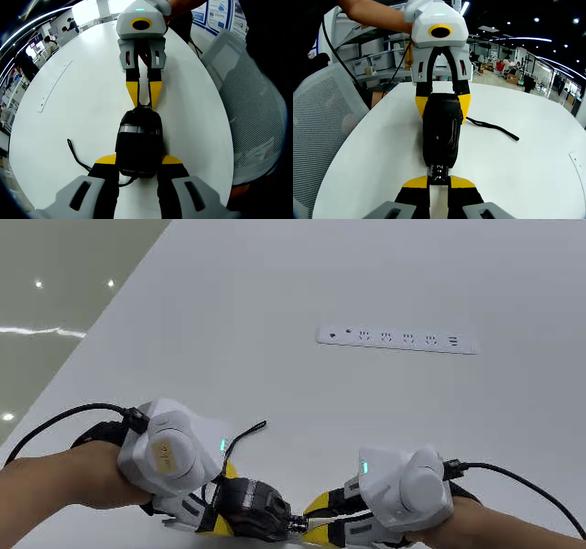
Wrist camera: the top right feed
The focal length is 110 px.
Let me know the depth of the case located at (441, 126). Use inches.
I'd say 4.6 inches.
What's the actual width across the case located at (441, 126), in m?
My estimate is 0.041 metres.
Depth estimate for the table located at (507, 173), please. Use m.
Its depth is about 0.135 metres.
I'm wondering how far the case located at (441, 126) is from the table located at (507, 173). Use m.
Close to 0.124 metres.
